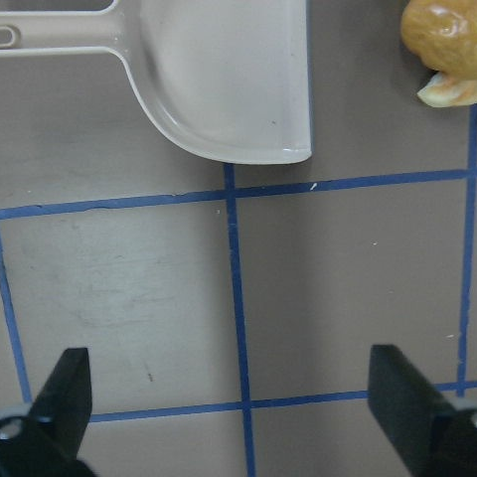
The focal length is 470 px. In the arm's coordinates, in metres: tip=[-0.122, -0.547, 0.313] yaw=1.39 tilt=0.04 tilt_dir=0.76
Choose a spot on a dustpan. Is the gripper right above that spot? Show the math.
Dustpan: at (218, 69)
Going straight down, the gripper lands at: (205, 205)
Offset right in the image ~ 0.014 m
Offset up in the image ~ 0.129 m
Image right, in the arm's axes = (cos(yaw), sin(yaw)) = (cos(1.39), sin(1.39)) = (0.180, 0.984)
Image up, in the arm's axes = (-sin(yaw), cos(yaw)) = (-0.984, 0.180)
Move = offset right * image right + offset up * image up = 0.014 * (0.180, 0.984) + 0.129 * (-0.984, 0.180) = (-0.124, 0.037) m
New position = tip + move = (-0.122, -0.547) + (-0.124, 0.037) = (-0.246, -0.510) m
Length of the move = sqrt((-0.124)**2 + 0.037**2) = 0.129 m
Lined up (within 0.02 m)? 0.129 >= 0.02, so no
